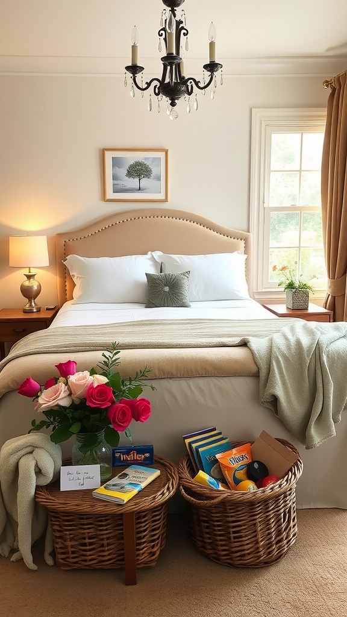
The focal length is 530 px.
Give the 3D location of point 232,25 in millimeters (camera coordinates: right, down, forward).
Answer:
(392, -1887, 3562)

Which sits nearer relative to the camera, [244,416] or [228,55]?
[244,416]

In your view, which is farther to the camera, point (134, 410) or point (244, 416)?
point (244, 416)

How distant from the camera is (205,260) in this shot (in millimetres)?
4211

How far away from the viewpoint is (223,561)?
80.0 inches

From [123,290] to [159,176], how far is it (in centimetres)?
108

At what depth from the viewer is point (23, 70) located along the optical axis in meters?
4.24

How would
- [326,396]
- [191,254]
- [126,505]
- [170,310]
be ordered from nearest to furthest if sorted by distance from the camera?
[126,505] < [326,396] < [170,310] < [191,254]

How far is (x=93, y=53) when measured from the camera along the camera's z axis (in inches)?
161

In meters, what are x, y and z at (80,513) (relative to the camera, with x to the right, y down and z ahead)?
(-0.32, 0.71, 1.84)

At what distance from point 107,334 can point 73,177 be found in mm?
2106

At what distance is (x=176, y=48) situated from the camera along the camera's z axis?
260 cm

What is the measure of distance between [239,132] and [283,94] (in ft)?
1.57

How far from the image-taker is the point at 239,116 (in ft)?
14.7

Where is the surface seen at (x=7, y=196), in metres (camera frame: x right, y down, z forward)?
(-1.36, -0.92, 4.39)

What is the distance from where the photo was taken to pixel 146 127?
4406 mm

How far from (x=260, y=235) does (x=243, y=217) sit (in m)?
0.22

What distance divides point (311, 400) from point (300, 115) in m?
3.01

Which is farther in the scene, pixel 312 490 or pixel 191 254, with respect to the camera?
pixel 191 254

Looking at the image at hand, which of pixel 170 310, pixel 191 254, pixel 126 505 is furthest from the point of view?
pixel 191 254

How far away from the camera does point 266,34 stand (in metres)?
3.76

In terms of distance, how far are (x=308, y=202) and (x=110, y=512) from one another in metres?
3.57

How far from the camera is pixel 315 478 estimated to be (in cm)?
239
